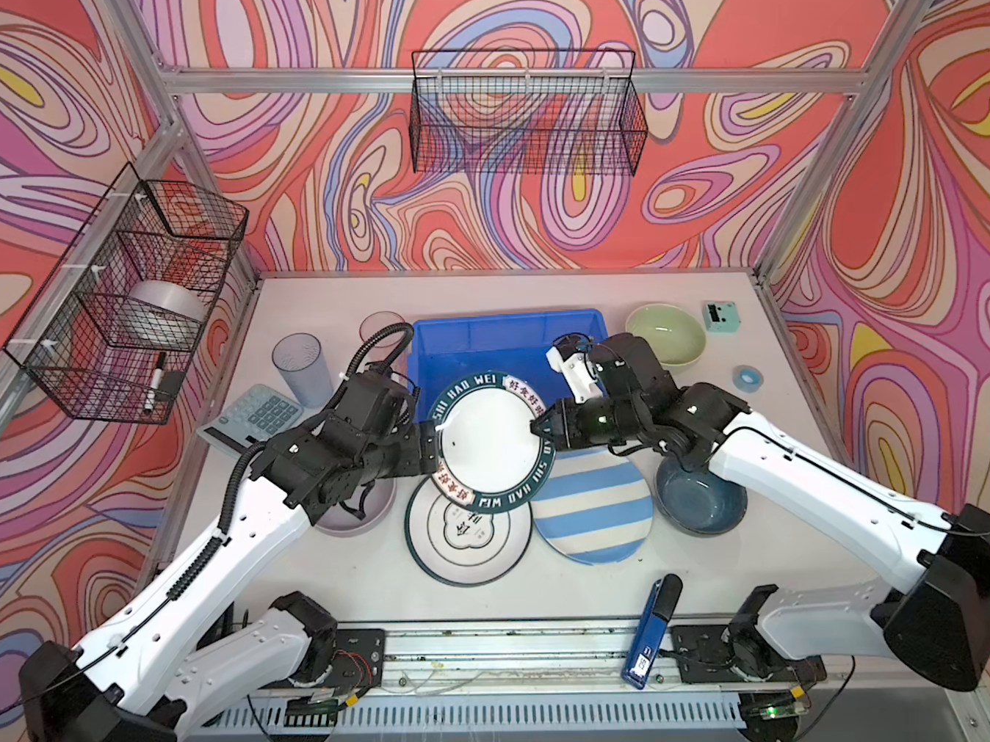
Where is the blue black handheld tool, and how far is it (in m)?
(638, 668), 0.710 m
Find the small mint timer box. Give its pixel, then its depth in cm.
(723, 316), 113.5 cm
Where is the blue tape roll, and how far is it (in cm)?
(743, 386), 104.3 cm
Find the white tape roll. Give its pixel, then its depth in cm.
(172, 315), 71.6 cm
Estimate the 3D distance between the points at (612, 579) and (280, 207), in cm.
95.4
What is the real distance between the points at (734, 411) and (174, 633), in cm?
52.8
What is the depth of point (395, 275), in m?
1.286
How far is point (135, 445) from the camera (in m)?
0.864
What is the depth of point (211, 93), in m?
0.951
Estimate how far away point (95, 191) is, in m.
0.764
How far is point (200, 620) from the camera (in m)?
0.429
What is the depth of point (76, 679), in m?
0.381
